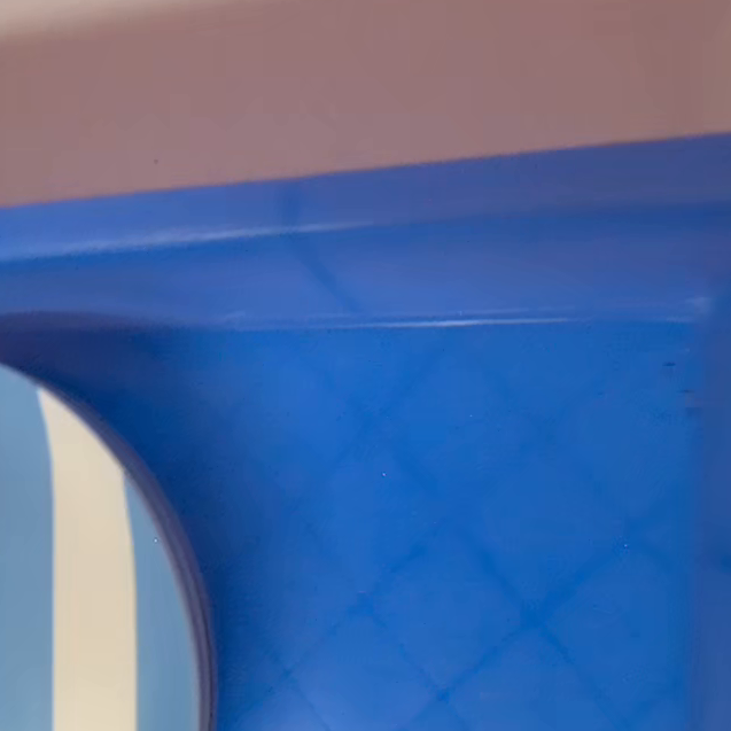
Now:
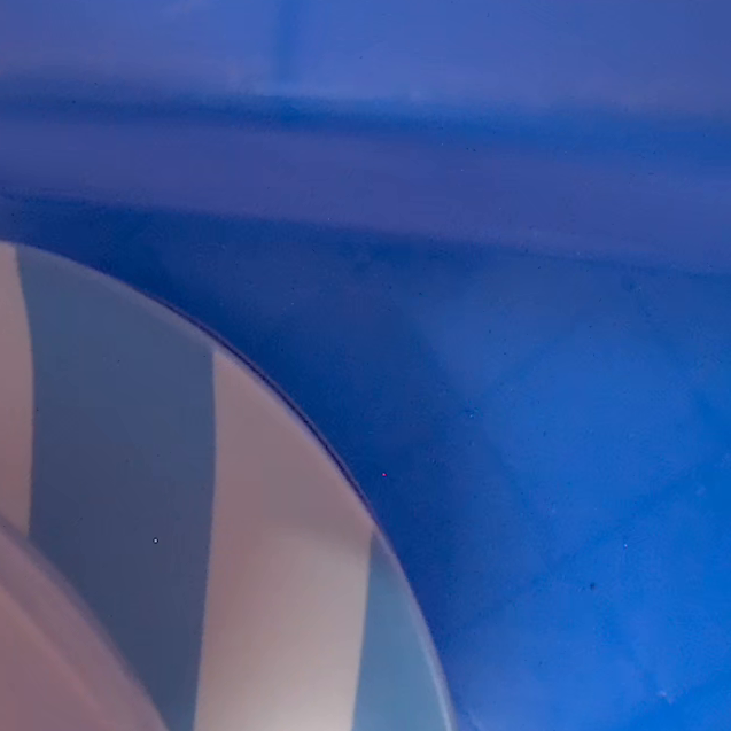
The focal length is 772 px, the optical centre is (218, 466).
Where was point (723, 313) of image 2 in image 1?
[349, 348]
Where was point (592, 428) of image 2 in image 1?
[293, 425]
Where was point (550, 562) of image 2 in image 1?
[283, 512]
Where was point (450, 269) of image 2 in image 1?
[204, 343]
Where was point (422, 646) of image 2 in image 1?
[161, 538]
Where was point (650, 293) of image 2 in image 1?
[309, 342]
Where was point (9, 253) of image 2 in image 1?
out of view
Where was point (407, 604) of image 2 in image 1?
[150, 514]
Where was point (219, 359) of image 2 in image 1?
[44, 393]
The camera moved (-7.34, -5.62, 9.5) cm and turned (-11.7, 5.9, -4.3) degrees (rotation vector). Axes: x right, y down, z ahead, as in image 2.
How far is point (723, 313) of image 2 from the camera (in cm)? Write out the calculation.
Match in image 1: (349, 348)
Lens distortion: small, but non-square pixels can throw off triangulation
Estimated depth ≈ 14.4 cm
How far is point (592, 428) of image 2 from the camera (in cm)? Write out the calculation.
Match in image 1: (293, 425)
Lens distortion: small
With the camera's turn undone = (293, 425) rotated by (11.7, -5.9, 4.3) degrees = (223, 266)
Disparity in x = 223 - 592 = -369 px
Pixels from centre = 223 - 218 = 5 px
Depth = (focal length × move right - pixels from centre × move ahead) / disparity = (772 × (-7.34) - 5 × 9.5) / (-369) = (-5666.48 - 47.5) / (-369) = -5713.98 / (-369) = 15.5 cm
